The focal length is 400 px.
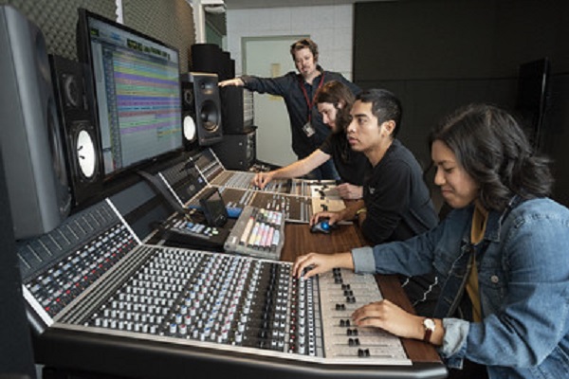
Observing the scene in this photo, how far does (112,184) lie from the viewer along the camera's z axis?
116cm

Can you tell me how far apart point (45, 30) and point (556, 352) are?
61.2 inches

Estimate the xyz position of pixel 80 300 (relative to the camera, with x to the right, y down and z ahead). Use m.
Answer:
(-0.40, 0.22, 0.80)

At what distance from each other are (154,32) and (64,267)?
160 cm

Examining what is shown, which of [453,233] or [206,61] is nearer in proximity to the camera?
[453,233]

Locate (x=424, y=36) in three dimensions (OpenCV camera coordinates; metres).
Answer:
(1.63, -1.79, 4.72)

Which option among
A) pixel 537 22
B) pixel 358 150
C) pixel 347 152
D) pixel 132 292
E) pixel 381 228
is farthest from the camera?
pixel 537 22

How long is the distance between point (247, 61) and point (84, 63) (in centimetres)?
438

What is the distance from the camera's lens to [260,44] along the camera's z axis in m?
5.09

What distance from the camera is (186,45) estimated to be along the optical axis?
8.55 feet

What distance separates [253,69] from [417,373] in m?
4.90

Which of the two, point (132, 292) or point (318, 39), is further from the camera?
point (318, 39)

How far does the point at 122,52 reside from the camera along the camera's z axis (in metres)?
1.15

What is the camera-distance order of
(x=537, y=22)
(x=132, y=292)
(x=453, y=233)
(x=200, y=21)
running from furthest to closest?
1. (x=537, y=22)
2. (x=200, y=21)
3. (x=453, y=233)
4. (x=132, y=292)

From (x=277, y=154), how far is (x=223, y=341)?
15.5ft

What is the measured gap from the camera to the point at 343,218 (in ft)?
5.02

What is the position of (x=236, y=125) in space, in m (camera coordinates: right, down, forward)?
(-0.29, -0.39, 2.45)

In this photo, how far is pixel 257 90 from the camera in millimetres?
2791

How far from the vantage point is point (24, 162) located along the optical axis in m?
0.61

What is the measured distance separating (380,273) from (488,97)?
177 inches

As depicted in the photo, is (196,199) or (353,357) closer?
(353,357)

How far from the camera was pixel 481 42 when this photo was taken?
464 centimetres

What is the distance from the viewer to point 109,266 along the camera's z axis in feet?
3.05
